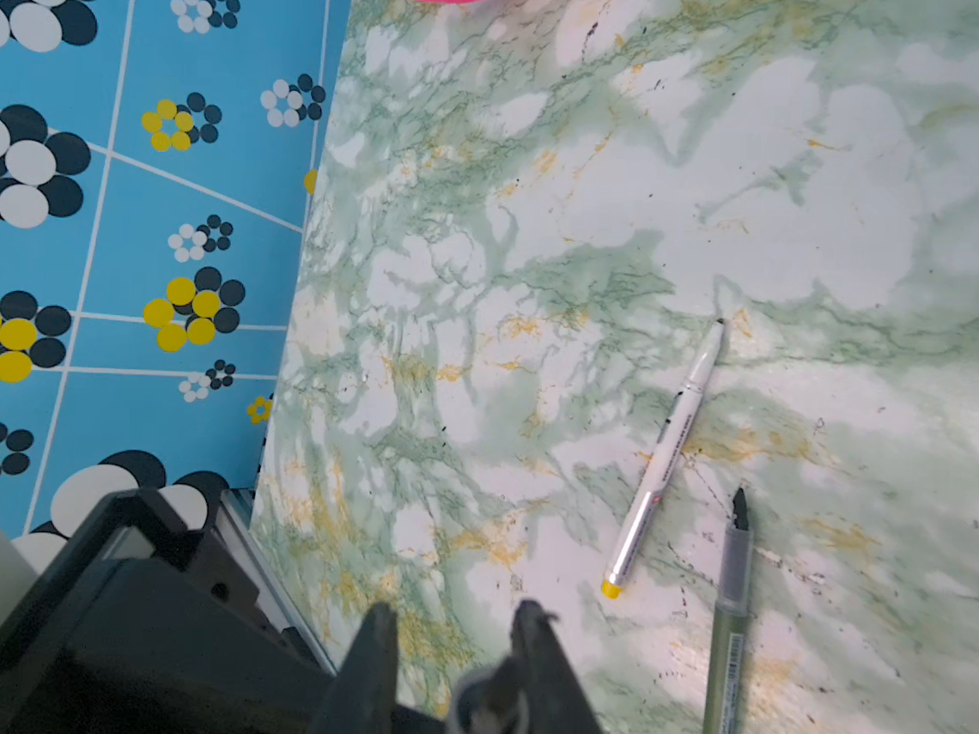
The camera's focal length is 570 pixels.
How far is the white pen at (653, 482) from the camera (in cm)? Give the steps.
Physical size ≈ 13.0 cm
Opposite edges: (606, 597), (721, 320)
Size in pixels = √((721 - 606)² + (597 - 320)²) = 300 px
Distance from the camera = focal length × physical size / size in pixels = 570 × 13.0 / 300 = 24.7 cm
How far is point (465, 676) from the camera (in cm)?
7.4
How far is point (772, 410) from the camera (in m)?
0.231
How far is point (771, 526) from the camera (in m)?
0.226
